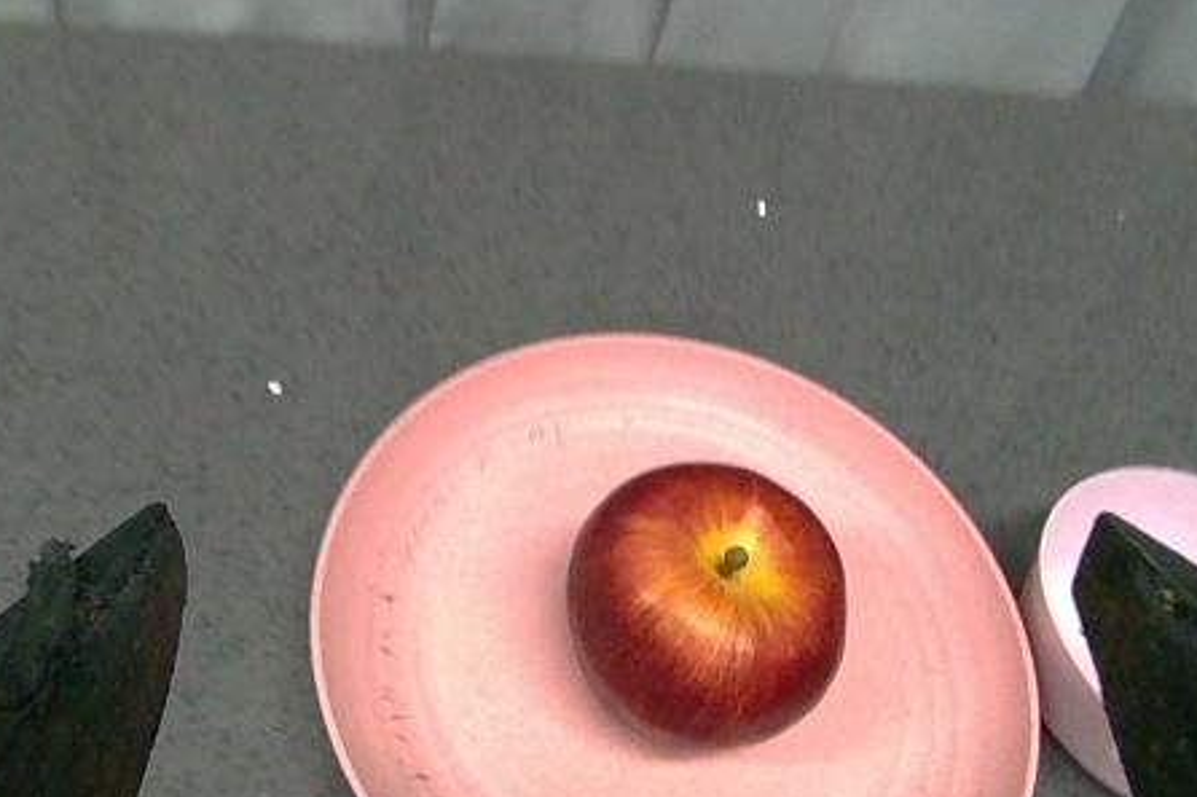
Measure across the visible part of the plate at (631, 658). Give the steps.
Actual size ≈ 22.2 cm
Opposite edges: (312, 658), (1029, 658)
Size in pixels = 1029 - 312 = 717 px
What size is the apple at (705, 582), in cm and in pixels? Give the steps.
Actual size ≈ 7.8 cm
Opposite edges: (705, 462), (705, 747)
Size in pixels = 747 - 462 = 285 px
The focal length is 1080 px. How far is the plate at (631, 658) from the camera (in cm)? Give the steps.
Distance from the camera = focal length · actual size / size in pixels = 1080 · 22.2 / 717 = 33.4 cm
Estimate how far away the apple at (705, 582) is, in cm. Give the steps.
Distance from the camera = focal length · actual size / size in pixels = 1080 · 7.8 / 285 = 29.6 cm
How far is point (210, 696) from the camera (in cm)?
32.7
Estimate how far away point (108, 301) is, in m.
0.435
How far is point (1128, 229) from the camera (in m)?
0.553
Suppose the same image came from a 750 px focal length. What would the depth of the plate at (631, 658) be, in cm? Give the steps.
Distance from the camera = focal length · actual size / size in pixels = 750 · 22.2 / 717 = 23.2 cm
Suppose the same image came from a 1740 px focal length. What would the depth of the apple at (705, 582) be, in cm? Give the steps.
Distance from the camera = focal length · actual size / size in pixels = 1740 · 7.8 / 285 = 47.6 cm
